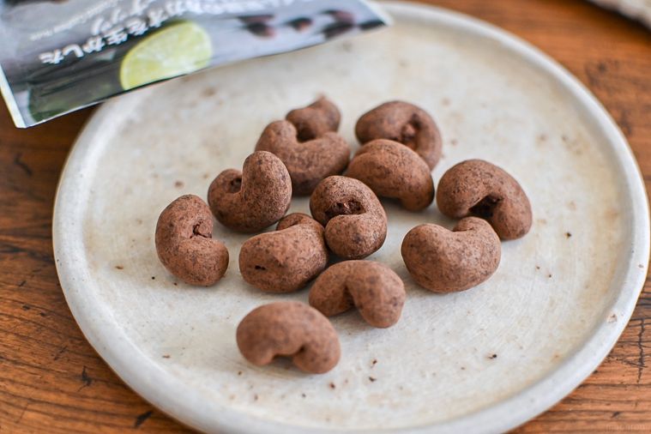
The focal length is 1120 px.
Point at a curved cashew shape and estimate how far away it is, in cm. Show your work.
Pixel: (289, 336)
Edges: (238, 326), (340, 347)
Size in pixels = sqrt((340 - 238)**2 + (347 - 326)**2) = 104 px
Physical size ~ 2.6 cm
Distance from the camera = focal length * physical size / size in pixels = 1120 * 2.6 / 104 = 28.0 cm
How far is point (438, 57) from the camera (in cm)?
38.2
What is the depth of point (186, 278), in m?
0.302
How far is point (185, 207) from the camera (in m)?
0.308
